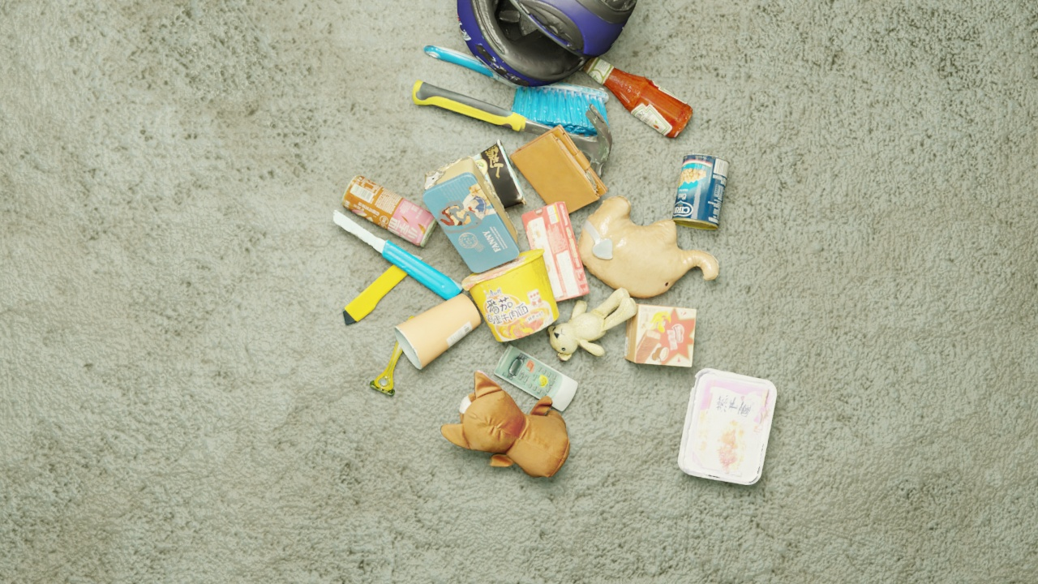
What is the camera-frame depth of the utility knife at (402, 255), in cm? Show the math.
Edge pixels: (334, 211), (457, 295)
Real span across the view ≈ 23.7 cm
Span in pixels = √((457 - 334)² + (295 - 211)²) = 149 px
Focal length ≈ 740 px
Depth = focal length · real span / span in pixels = 740 · 23.7 / 149 = 117.7 cm
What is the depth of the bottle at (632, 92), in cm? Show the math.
Edge pixels: (587, 62), (685, 127)
Real span across the view ≈ 19.0 cm
Span in pixels = √((685 - 587)² + (127 - 62)²) = 118 px
Depth = focal length · real span / span in pixels = 740 · 19.0 / 118 = 119.2 cm
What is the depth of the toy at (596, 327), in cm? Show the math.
Edge pixels: (558, 357), (628, 292)
Real span across the view ≈ 15.3 cm
Span in pixels = √((628 - 558)² + (357 - 292)²) = 96 px
Depth = focal length · real span / span in pixels = 740 · 15.3 / 96 = 117.9 cm
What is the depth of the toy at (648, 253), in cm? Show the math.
Edge pixels: (588, 216), (717, 276)
Real span across the view ≈ 22.9 cm
Span in pixels = √((717 - 588)² + (276 - 216)²) = 142 px
Depth = focal length · real span / span in pixels = 740 · 22.9 / 142 = 119.3 cm
